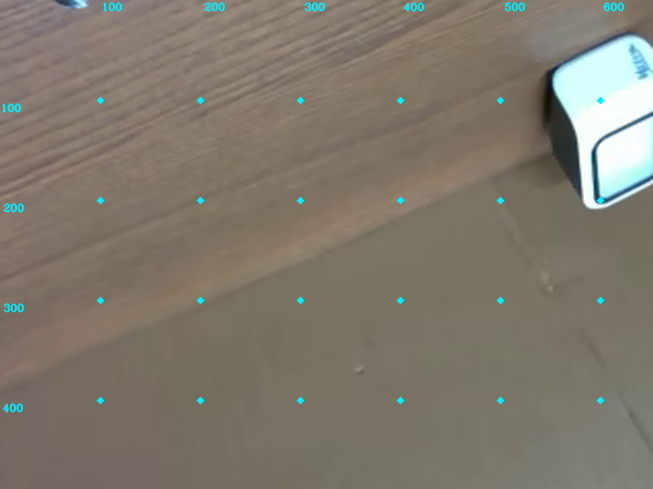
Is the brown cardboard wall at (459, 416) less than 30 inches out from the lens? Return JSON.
{"value": true}

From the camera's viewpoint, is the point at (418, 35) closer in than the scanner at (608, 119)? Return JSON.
{"value": true}

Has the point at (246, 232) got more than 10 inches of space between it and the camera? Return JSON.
{"value": true}

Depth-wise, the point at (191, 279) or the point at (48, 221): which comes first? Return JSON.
{"value": "point at (48, 221)"}

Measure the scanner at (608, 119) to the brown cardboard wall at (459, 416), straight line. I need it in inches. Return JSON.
{"value_in": 11.2}

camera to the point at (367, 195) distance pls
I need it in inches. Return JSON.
{"value_in": 23.0}

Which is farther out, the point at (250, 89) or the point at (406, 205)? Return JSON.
{"value": "point at (406, 205)"}

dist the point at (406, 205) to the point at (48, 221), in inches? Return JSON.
{"value_in": 12.4}

